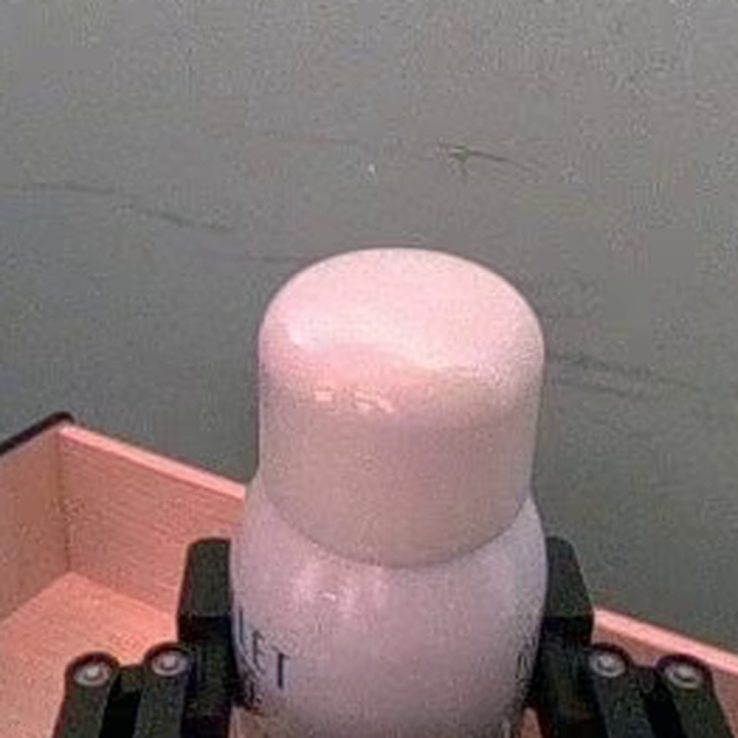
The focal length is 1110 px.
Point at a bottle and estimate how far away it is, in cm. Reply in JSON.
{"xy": [387, 559], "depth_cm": 12.6}
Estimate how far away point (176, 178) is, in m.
0.41
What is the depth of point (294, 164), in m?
0.38
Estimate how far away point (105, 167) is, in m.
0.43
